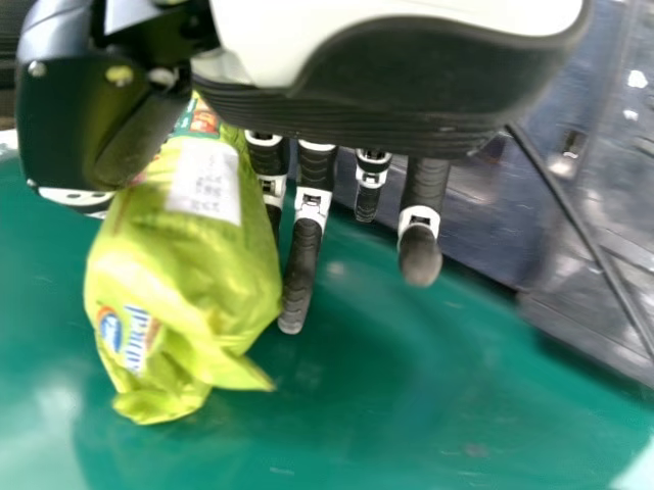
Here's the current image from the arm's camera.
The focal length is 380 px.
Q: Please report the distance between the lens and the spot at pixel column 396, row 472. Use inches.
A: 3.7 inches
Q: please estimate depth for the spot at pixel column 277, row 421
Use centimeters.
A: 10.1 centimeters
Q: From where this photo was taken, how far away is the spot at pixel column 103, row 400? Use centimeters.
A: 8.7 centimeters
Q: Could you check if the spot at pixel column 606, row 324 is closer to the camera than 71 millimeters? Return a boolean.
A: false
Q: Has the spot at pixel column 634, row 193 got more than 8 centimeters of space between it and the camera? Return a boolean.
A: true
